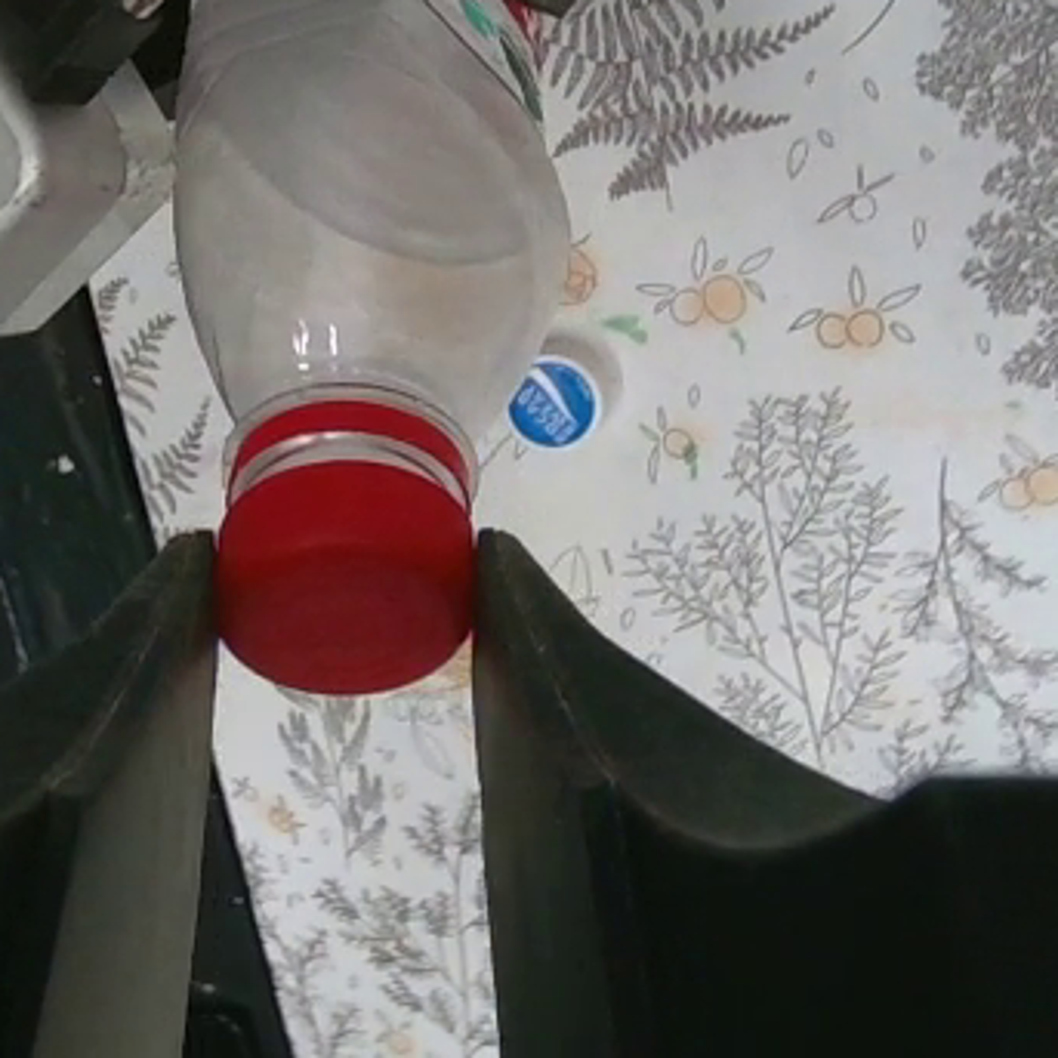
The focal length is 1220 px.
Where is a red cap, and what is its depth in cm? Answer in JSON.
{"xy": [343, 547], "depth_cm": 13.3}
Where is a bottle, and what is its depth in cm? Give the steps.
Position in the image: (371, 208)
Edge pixels: (195, 327), (557, 288)
Size in the image = √((557 − 195)² + (327 − 288)²) = 364 px
True size ≈ 5.5 cm
Depth = focal length × true size ÷ size in the image = 1220 × 5.5 ÷ 364 = 18.4 cm
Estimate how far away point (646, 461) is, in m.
0.347
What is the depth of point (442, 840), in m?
0.408
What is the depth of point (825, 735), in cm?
35.1
